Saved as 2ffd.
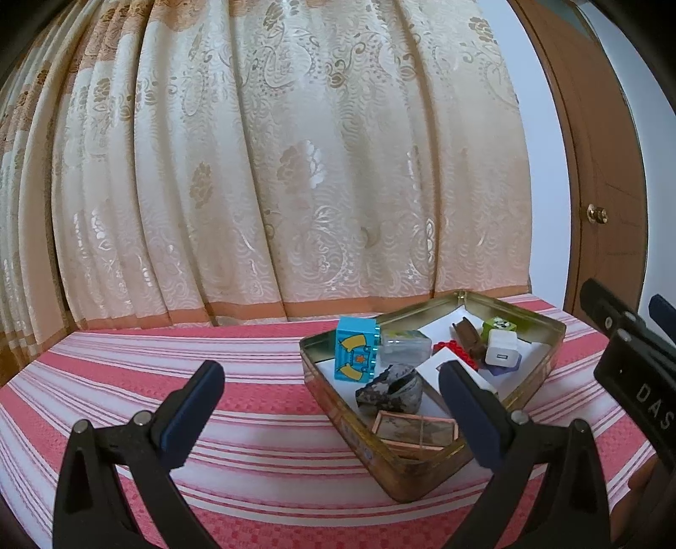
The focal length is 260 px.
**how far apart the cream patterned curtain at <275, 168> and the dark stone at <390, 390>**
14.3 inches

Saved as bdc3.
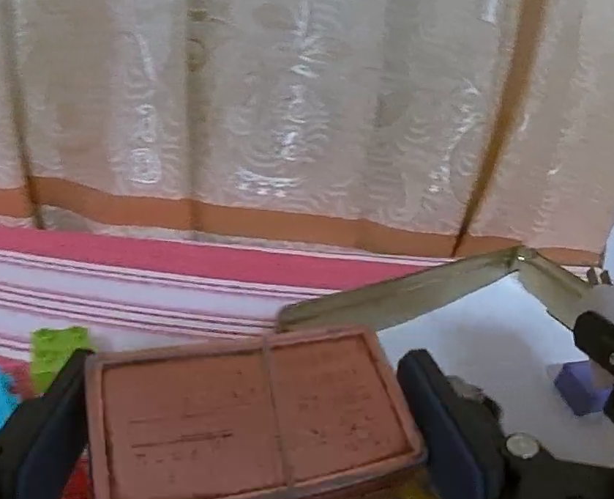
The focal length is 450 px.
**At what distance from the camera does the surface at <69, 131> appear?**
13.2 inches

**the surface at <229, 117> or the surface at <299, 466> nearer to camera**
the surface at <299, 466>

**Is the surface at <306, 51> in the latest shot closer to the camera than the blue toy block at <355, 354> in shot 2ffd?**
no

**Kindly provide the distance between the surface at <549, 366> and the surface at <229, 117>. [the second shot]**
12.9 inches

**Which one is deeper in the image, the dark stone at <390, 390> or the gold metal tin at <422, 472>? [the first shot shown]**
the dark stone

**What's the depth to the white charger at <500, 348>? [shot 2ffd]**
8.8 inches

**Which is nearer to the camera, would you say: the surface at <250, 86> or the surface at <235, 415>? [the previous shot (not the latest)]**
the surface at <235, 415>

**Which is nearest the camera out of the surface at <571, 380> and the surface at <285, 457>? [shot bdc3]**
the surface at <285, 457>

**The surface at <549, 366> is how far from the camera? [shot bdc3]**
12.1 inches

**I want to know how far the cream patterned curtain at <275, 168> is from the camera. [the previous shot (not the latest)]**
15.1 inches

